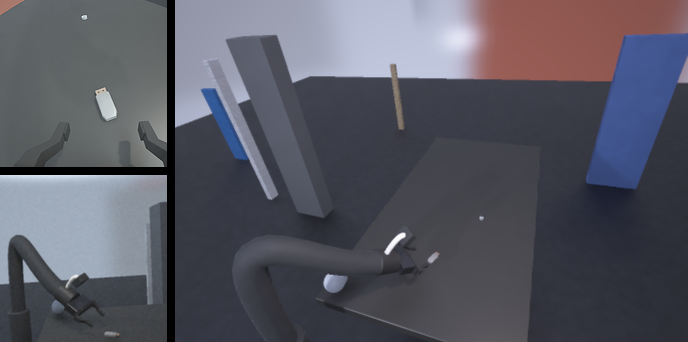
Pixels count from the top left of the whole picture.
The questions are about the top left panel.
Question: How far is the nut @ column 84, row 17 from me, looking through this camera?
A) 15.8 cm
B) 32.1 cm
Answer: B)

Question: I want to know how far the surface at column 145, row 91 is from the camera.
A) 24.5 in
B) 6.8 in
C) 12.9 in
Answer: B)

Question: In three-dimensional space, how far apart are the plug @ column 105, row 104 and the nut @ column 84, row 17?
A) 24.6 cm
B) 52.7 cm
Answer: A)

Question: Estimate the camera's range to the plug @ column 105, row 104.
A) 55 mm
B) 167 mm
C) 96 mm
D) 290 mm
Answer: B)

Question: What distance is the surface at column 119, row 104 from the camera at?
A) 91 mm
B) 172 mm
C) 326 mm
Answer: B)

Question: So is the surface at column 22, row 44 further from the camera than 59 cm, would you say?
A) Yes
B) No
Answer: B)

